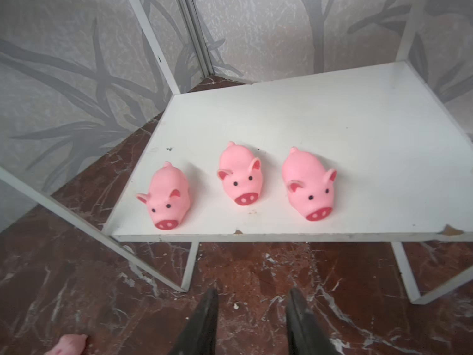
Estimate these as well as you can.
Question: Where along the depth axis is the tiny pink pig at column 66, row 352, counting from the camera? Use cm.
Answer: Depth: 25.7 cm.

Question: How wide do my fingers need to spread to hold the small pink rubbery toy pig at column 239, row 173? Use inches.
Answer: Just about 1.3 in.

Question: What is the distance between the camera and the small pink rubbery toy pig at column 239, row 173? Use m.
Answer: It's about 0.154 m away.

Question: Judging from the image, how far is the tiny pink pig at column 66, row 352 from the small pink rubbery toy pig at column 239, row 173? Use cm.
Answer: It's about 31.1 cm.

